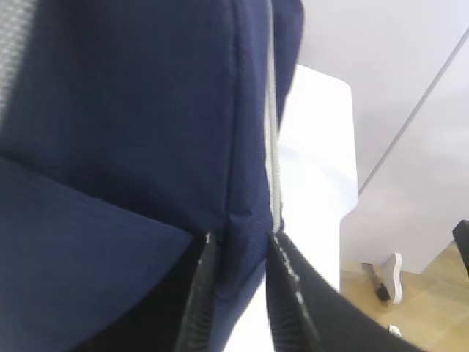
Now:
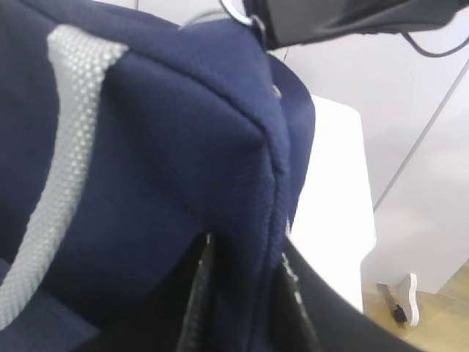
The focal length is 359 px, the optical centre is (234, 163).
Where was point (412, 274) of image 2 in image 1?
[397, 254]
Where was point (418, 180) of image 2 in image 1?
[406, 160]
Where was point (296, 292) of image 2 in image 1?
on the gripper
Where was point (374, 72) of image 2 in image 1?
[366, 47]
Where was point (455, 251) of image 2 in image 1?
[439, 232]
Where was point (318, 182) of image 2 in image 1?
[304, 146]
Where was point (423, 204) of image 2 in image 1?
[409, 183]
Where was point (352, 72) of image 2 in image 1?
[344, 46]
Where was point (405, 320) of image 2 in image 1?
[388, 298]
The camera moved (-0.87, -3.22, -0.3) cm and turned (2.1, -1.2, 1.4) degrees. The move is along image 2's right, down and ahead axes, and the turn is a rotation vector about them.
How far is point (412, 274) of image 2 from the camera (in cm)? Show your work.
Same point in image 1: (397, 254)
Lens distortion: small
Without the rotation = (397, 254) rotated by (-2.1, 1.2, -1.4) degrees = (410, 265)
Disparity in y = 265 - 274 = -9 px, too small to triangulate
Estimated depth ≈ 127.8 cm
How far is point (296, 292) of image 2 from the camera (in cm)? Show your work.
Same point in image 1: it moves with the camera, so can't triangulate
Estimated depth ≈ 8.1 cm
